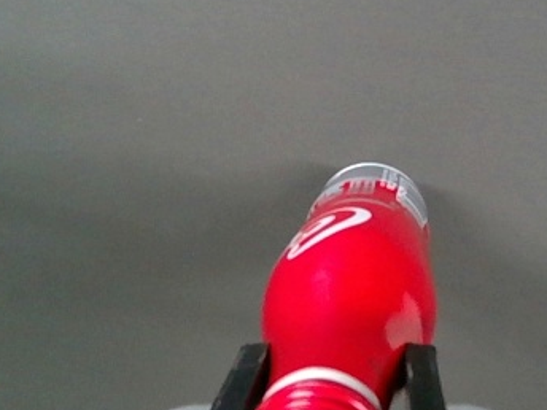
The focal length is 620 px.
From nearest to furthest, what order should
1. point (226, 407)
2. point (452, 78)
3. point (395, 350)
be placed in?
point (226, 407) → point (395, 350) → point (452, 78)

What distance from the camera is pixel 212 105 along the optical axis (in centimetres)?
33.9

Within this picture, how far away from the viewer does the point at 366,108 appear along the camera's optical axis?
1.059 feet

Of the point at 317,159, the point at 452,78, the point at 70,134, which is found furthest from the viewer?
the point at 70,134

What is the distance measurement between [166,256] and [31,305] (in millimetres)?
89

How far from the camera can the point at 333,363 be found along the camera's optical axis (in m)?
0.139

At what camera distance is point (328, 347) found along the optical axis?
0.472 feet

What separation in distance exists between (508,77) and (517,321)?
13.7 cm

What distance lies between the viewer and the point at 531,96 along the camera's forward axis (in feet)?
0.997

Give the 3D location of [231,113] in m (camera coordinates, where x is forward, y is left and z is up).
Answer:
(0.338, 0.022, 0.050)

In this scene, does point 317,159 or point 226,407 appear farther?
point 317,159

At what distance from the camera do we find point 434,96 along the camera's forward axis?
1.030ft

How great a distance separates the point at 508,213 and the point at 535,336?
73mm

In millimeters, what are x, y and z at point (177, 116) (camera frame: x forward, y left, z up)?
(344, 51, 49)

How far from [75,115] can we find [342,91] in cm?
14.9

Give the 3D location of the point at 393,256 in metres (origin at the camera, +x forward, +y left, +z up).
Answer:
(0.172, -0.034, -0.015)

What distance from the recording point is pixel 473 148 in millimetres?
316

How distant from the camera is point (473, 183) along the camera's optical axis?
0.320 meters

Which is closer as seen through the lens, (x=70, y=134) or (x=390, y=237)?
(x=390, y=237)

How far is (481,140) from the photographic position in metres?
0.314

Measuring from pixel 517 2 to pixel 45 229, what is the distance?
291mm

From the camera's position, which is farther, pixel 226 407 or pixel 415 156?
pixel 415 156

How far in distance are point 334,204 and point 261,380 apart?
0.307ft
